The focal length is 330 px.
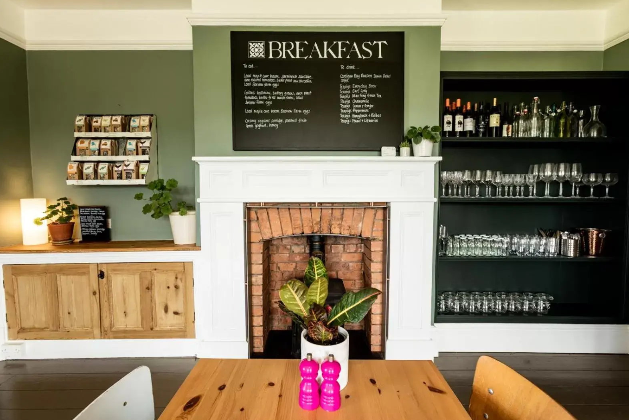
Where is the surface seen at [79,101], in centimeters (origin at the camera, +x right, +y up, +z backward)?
(-205, 95, -289)

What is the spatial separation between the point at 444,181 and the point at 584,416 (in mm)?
1672

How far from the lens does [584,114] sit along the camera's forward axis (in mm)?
2812

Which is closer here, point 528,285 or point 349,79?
point 349,79

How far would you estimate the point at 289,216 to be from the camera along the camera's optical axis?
2.47m

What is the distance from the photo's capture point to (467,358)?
8.39 feet

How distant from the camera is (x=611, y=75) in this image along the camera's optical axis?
247 cm

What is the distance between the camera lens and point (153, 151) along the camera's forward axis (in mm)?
2896

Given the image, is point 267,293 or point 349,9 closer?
point 349,9

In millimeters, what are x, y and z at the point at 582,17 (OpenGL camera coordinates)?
(2249, 1617, -2741)

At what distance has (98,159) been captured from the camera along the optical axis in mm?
2820

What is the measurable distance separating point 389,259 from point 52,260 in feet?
8.28

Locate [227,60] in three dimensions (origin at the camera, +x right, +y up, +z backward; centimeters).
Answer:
(-63, 108, -238)

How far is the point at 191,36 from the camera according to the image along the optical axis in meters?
2.75

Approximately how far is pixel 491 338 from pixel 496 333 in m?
0.06

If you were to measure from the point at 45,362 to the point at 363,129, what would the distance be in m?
2.95

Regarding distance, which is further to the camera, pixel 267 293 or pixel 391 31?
pixel 267 293

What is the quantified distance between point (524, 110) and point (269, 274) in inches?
97.5

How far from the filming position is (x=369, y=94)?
239cm

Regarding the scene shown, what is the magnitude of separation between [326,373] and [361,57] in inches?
84.2

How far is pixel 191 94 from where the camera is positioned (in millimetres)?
2914
